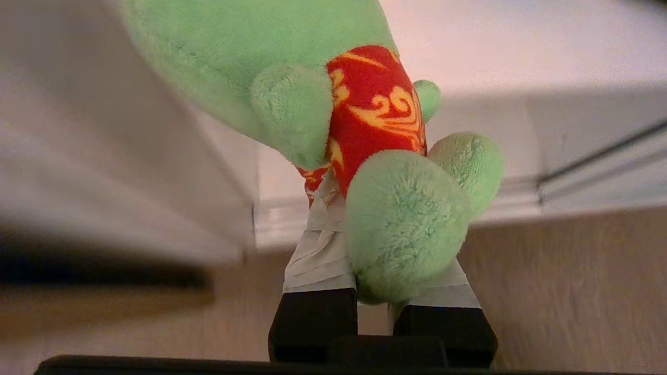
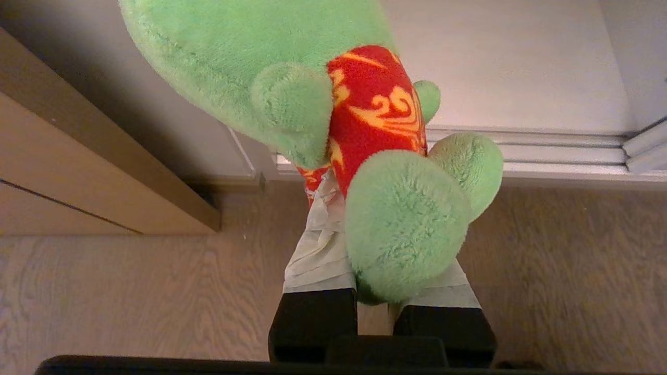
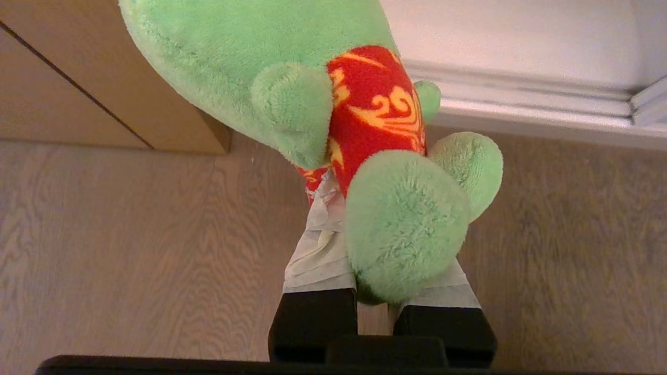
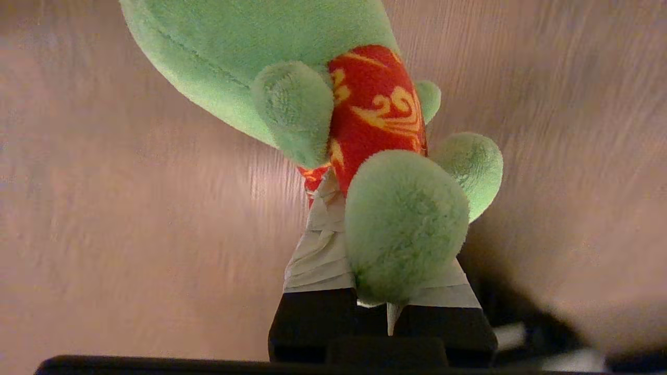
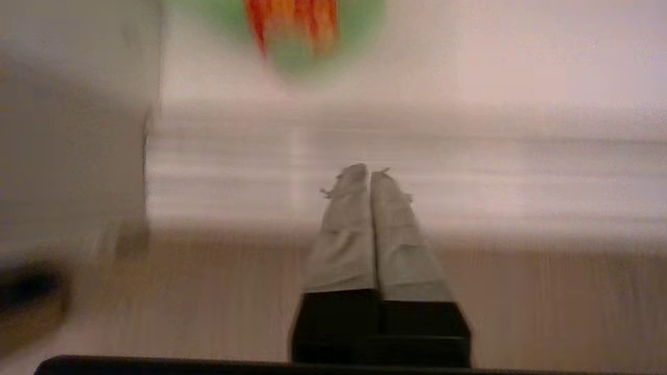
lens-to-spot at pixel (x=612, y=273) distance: 15.1 in
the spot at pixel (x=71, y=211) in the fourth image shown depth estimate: 17.5 in
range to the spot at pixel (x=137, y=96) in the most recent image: 10.6 in
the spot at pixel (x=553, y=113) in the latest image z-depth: 12.0 in
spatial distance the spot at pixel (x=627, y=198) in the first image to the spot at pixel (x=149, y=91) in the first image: 41.3 in
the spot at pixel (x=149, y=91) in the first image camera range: 12.4 in
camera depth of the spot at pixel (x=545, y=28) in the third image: 29.6 in
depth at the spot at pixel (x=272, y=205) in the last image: 12.2 in
